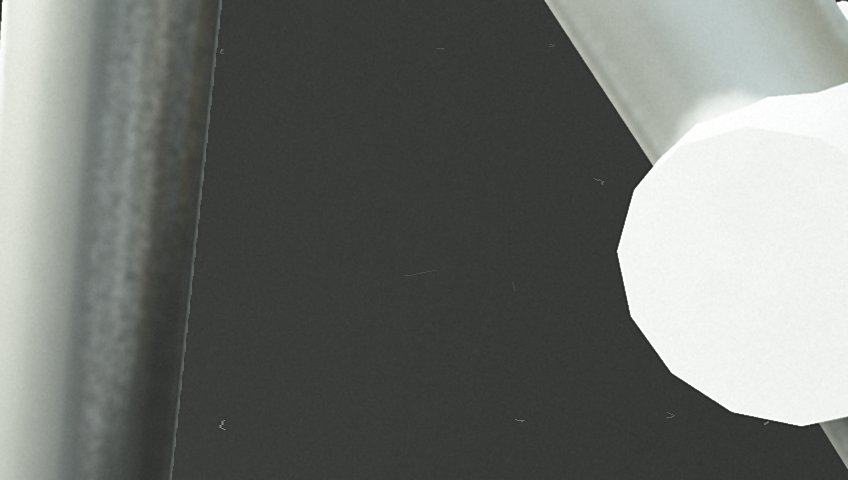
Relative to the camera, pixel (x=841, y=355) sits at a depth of 418 mm.
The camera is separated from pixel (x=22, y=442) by 526 mm.
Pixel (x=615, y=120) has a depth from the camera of 1131 mm.
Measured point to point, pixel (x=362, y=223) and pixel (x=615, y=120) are 159 mm apart.
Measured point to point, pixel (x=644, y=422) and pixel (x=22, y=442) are 402 mm apart.
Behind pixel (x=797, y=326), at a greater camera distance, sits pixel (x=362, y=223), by 618 mm.
